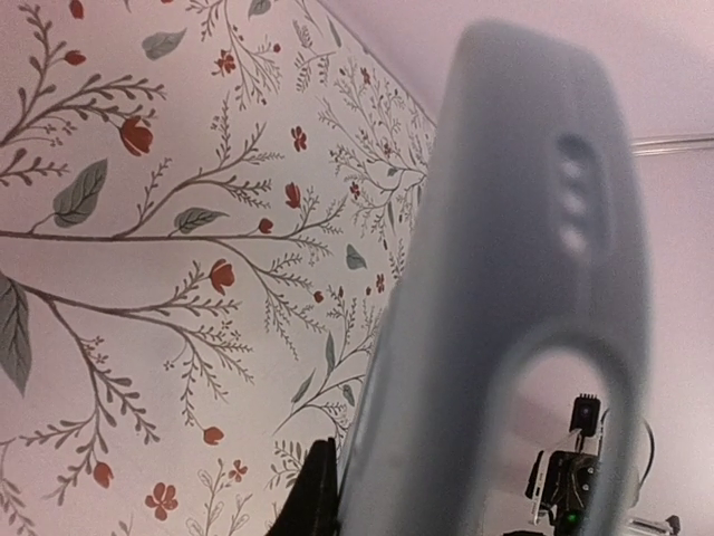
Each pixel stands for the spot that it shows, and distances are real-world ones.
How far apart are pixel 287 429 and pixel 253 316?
6.9 centimetres

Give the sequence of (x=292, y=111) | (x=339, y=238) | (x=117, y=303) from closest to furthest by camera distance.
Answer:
(x=117, y=303) → (x=292, y=111) → (x=339, y=238)

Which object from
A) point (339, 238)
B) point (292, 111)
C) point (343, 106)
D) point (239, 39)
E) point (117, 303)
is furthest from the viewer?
point (343, 106)

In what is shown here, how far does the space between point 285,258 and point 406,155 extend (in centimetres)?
24.4

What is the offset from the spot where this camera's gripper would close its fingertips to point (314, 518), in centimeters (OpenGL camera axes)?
(-0.7, 0.6, 3.6)

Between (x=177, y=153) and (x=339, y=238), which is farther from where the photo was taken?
(x=339, y=238)

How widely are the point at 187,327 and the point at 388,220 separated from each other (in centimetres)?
23.0

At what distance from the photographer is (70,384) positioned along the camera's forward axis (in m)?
0.10

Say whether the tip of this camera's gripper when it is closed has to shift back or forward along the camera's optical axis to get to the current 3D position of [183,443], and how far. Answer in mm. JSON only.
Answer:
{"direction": "forward", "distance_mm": 45}

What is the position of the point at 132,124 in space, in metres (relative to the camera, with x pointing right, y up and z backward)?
(-0.089, 0.056, -0.129)

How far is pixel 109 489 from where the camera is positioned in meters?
0.10

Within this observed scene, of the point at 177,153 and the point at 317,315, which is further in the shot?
the point at 317,315

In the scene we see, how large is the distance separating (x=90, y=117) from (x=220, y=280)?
92 mm

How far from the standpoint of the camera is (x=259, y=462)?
0.18 metres

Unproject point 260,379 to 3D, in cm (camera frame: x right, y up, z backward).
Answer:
(-4.8, -6.0, -18.6)

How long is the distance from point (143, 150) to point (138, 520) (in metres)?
0.15

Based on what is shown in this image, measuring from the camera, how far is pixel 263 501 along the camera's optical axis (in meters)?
0.17

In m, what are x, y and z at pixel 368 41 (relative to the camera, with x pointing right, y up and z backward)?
(0.016, 0.226, -0.346)

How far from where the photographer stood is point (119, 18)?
11.8cm

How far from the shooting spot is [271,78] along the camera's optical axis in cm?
21.0

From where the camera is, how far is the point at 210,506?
0.471ft

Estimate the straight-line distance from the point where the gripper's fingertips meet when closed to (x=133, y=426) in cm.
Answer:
8.9

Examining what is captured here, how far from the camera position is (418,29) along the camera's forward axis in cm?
34.1

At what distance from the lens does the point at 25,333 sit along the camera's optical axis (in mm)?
89

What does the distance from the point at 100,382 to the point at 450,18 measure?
403mm

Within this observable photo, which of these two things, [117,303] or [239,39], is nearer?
[117,303]

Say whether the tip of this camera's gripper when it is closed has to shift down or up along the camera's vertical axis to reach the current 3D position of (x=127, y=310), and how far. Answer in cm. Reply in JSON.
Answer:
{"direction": "up", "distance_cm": 3.4}
